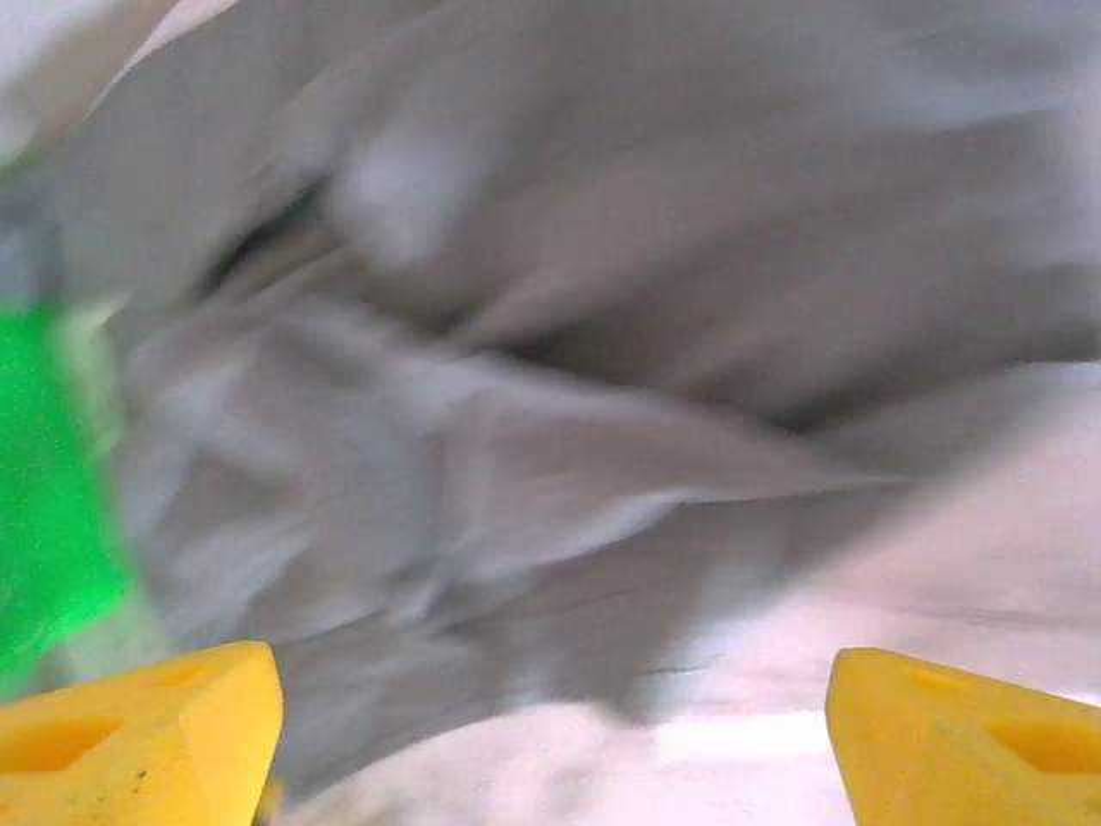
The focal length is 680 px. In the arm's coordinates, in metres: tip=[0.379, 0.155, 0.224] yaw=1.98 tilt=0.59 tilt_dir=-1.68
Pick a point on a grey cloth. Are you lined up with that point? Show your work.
Grey cloth: at (518, 432)
Spot straight below the gripper: (805, 457)
Offset right in the picture ≈ -0.129 m
Offset up in the picture ≈ -0.003 m
Picture right, in the arm's axes = (cos(yaw), sin(yaw)) = (cos(1.98), sin(1.98)) = (-0.398, 0.917)
Picture up, in the arm's axes = (-sin(yaw), cos(yaw)) = (-0.917, -0.398)
Move = offset right × picture right + offset up × picture up = -0.129 × (-0.398, 0.917) + (-0.003) × (-0.917, -0.398) = (0.054, -0.117) m
Target = tip + move = (0.379, 0.155) + (0.054, -0.117) = (0.433, 0.038) m
Length of the move = √(0.054² + (-0.117)²) = 0.129 m
Lined up (within 0.02 m)? 0.129 ≥ 0.02, so no
